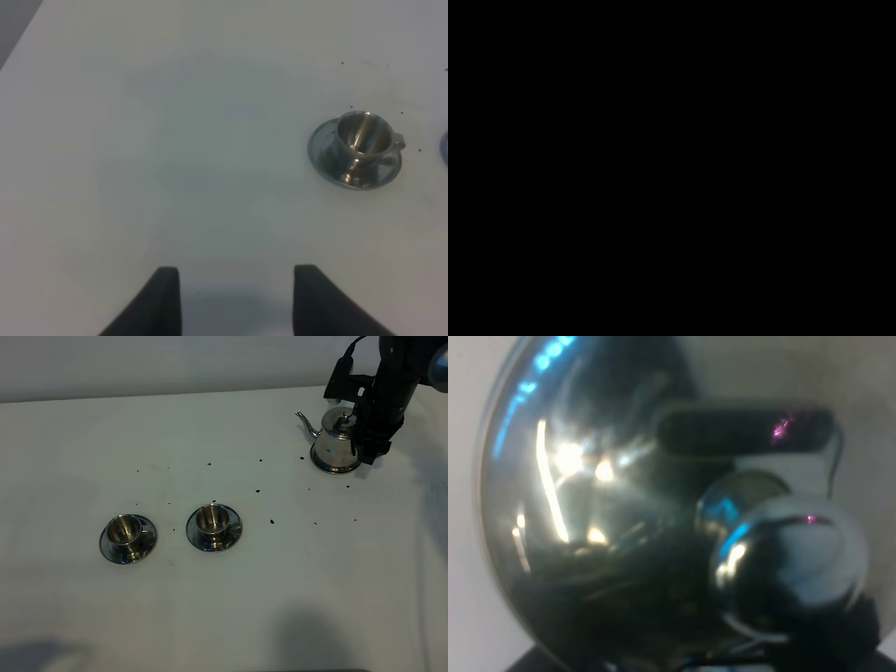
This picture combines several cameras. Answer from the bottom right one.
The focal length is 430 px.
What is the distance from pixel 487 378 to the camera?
0.486 ft

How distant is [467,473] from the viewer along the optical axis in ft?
0.52

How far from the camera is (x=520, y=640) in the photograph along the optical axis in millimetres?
182

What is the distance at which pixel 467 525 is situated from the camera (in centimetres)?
16.5

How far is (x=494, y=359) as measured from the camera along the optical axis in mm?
147
